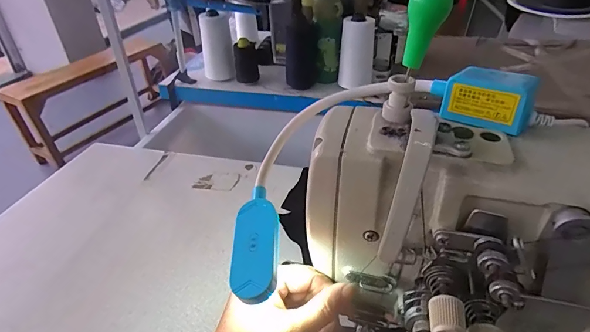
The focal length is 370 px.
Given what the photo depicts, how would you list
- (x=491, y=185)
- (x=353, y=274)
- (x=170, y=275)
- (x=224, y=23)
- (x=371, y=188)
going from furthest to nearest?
1. (x=224, y=23)
2. (x=170, y=275)
3. (x=353, y=274)
4. (x=371, y=188)
5. (x=491, y=185)

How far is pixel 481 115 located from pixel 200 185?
47.8 cm

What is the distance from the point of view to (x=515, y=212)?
213 mm

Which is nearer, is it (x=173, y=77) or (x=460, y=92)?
(x=460, y=92)

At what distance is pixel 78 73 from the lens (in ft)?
5.910

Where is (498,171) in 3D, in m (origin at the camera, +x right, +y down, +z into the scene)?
(0.116, 0.003, 0.209)

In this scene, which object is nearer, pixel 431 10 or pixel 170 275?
pixel 431 10

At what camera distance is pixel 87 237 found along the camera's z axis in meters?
0.538

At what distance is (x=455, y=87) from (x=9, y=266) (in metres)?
0.605

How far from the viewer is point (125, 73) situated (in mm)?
807

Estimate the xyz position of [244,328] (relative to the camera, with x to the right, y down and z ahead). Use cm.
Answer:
(-3.5, 11.2, 25.4)

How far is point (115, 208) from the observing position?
0.598 m

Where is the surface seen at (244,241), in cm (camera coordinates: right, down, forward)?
(-3.5, 5.3, 25.9)

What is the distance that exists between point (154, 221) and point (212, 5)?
1.907 ft

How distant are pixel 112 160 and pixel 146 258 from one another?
0.843 ft

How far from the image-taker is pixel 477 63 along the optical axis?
1.070 m

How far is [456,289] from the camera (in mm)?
234

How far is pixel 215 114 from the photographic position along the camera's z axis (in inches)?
37.07

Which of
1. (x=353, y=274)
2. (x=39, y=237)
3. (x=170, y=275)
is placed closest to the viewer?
(x=353, y=274)

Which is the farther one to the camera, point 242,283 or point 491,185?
point 242,283

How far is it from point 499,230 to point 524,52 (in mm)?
1027

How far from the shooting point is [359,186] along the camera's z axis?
9.27 inches

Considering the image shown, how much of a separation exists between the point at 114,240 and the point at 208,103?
1.616ft
